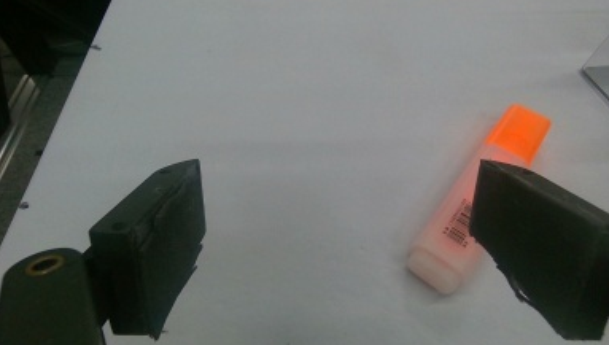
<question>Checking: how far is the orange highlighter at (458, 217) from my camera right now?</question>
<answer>5.9 in</answer>
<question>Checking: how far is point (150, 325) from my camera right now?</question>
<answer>2.7 in</answer>
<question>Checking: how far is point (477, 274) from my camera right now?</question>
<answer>6.0 in</answer>
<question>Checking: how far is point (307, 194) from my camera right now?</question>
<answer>6.8 in</answer>
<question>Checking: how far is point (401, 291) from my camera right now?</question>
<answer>5.7 in</answer>
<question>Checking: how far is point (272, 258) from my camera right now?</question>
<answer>6.0 in</answer>
